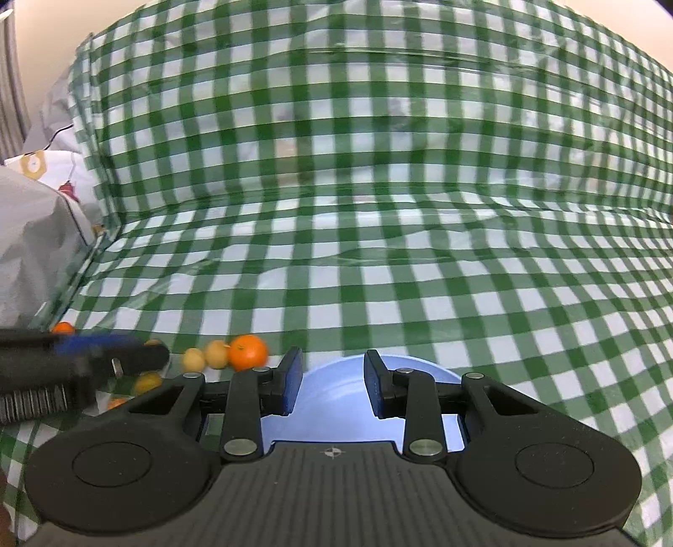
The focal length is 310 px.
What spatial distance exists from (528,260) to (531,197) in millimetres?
198

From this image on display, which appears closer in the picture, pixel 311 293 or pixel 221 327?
pixel 221 327

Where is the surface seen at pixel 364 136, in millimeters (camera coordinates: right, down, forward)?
(48, -229, 458)

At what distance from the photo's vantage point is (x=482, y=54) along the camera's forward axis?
375 mm

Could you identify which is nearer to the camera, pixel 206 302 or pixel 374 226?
pixel 206 302

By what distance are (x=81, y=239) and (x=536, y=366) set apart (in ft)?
2.228

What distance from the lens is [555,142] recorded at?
43.2 cm

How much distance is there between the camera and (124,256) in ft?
1.400

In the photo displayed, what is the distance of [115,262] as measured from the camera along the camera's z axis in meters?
0.414

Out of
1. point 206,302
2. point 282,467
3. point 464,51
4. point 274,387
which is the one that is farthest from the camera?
point 464,51

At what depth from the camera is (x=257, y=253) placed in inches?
16.13

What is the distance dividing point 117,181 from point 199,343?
386 mm

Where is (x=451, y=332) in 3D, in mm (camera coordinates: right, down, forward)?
(120, 51, 303)

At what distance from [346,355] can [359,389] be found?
0.135ft

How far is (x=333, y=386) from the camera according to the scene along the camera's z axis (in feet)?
0.840

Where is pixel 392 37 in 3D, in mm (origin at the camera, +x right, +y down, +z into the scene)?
(91, -380, 374)

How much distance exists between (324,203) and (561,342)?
386 mm

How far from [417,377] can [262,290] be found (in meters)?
0.286

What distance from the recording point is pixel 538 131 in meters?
0.428

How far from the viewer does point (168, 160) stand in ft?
1.494

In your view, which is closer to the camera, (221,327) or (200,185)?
(221,327)

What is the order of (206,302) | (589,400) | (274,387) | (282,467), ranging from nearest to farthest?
(282,467) → (274,387) → (589,400) → (206,302)

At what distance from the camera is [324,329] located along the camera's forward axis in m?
0.315
